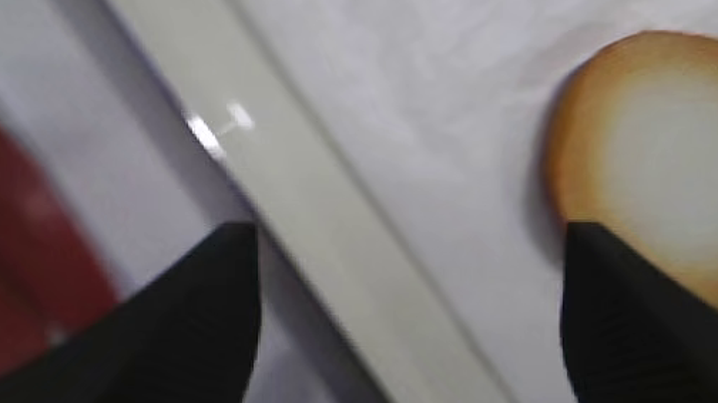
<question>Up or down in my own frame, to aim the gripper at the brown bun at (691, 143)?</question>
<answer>Down</answer>
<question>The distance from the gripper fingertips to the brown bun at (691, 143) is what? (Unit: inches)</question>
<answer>About 5.7 inches</answer>
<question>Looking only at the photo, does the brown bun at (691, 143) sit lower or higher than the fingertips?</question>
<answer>Higher</answer>
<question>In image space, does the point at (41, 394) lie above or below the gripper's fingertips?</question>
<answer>Below</answer>
